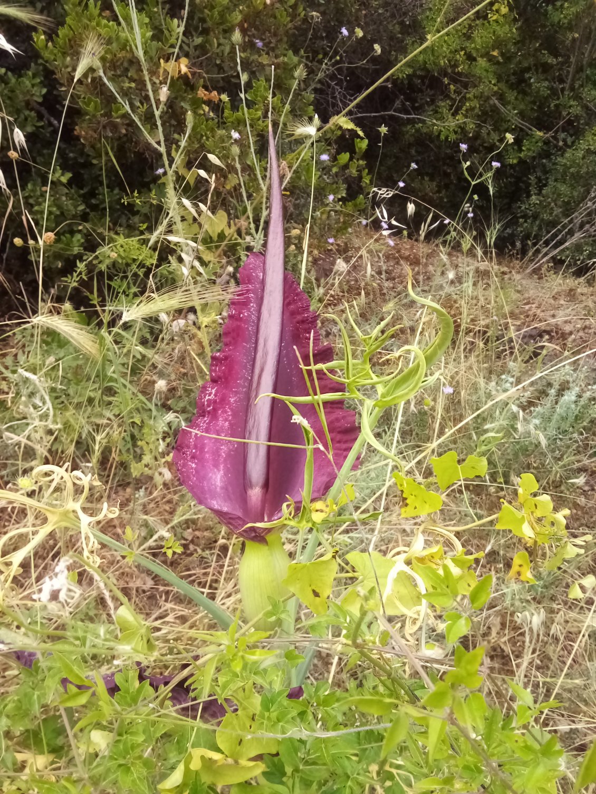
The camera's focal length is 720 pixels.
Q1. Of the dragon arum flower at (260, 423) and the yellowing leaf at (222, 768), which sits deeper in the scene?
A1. dragon arum flower

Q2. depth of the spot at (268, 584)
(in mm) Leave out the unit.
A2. 607

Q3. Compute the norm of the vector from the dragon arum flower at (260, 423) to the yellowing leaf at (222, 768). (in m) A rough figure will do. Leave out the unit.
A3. 0.28

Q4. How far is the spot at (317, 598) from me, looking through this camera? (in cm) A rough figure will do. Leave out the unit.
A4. 47

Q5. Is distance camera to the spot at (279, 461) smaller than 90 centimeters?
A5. Yes.

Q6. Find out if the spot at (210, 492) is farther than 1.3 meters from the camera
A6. No.

